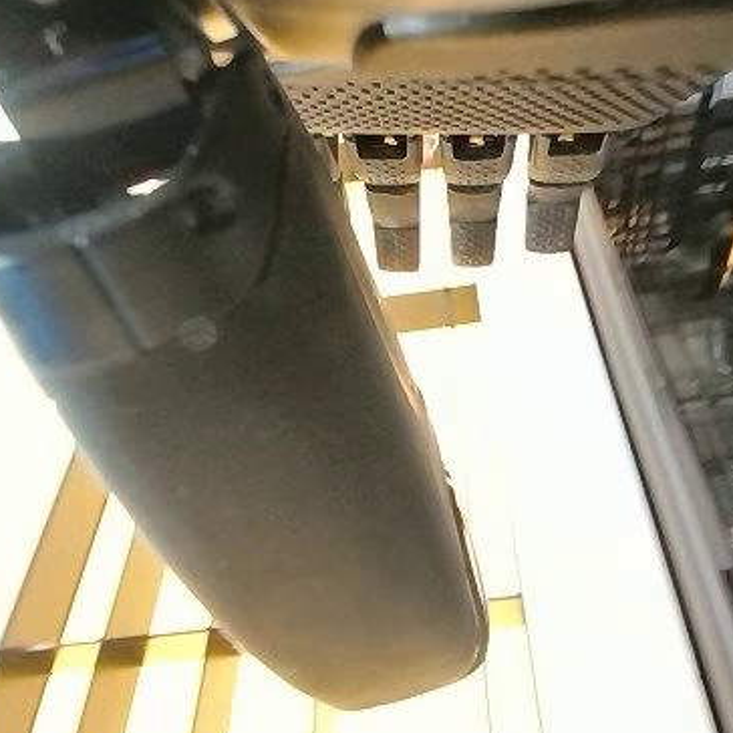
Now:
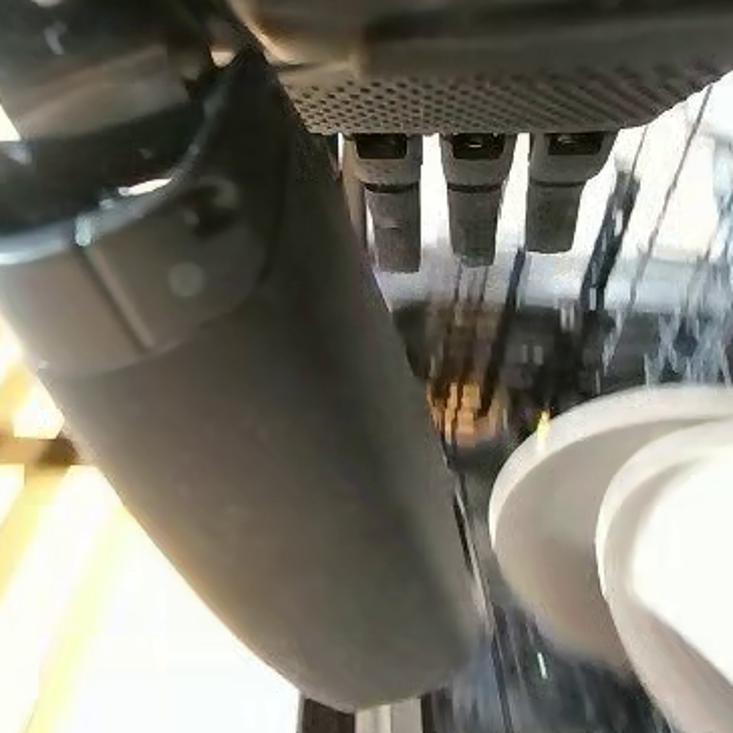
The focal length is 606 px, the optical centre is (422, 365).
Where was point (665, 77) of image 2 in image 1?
on the gripper
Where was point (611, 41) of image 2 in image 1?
on the gripper
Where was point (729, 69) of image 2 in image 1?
on the gripper
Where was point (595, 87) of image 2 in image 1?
on the gripper
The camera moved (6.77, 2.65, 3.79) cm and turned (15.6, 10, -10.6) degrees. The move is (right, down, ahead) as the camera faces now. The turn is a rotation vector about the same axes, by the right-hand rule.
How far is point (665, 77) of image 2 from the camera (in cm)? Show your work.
Same point in image 1: it moves with the camera, so can't triangulate
Depth: about 6.3 cm
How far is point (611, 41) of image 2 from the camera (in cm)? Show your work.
Same point in image 1: it moves with the camera, so can't triangulate
Depth: about 5.4 cm
